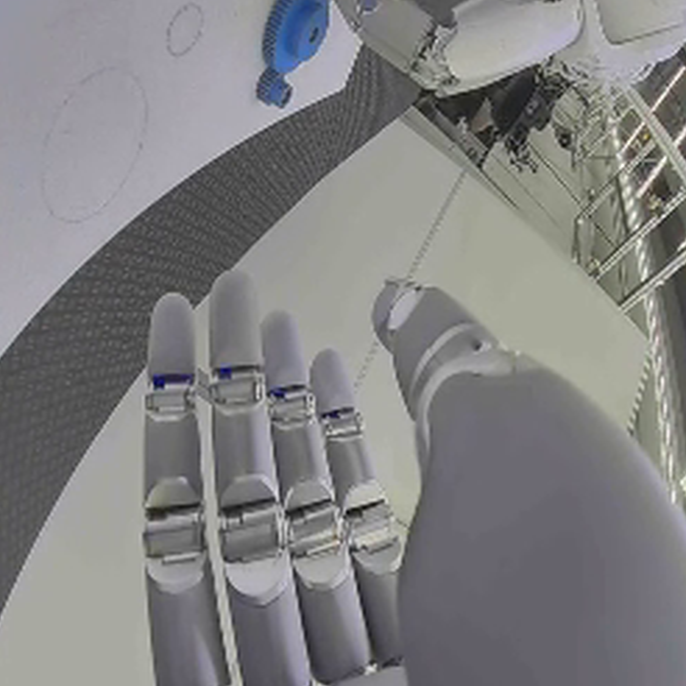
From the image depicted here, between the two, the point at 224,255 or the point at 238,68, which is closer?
the point at 238,68

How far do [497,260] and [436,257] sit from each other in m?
0.197

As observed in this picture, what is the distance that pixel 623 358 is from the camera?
107.0cm

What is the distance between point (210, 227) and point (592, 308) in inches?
47.05

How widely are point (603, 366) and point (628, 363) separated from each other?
127 millimetres

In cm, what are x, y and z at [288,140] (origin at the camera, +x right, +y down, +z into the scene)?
(-5.9, -16.1, 36.8)

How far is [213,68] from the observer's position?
0.208 metres

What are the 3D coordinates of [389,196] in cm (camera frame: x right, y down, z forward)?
(11.7, -33.0, 104.0)

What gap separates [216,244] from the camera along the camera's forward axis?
0.350 m

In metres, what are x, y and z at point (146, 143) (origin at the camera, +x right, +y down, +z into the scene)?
(-0.112, -0.091, 0.196)

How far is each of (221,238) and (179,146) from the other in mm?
133

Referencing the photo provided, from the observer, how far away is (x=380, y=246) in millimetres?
1025

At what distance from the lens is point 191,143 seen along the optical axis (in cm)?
23.5

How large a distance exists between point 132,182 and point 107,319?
0.079 m

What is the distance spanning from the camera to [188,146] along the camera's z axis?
0.234m

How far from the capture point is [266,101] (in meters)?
0.272

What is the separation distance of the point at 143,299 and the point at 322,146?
0.271 m

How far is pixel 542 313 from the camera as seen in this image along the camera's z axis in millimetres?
1071

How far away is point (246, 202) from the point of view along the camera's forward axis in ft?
1.189
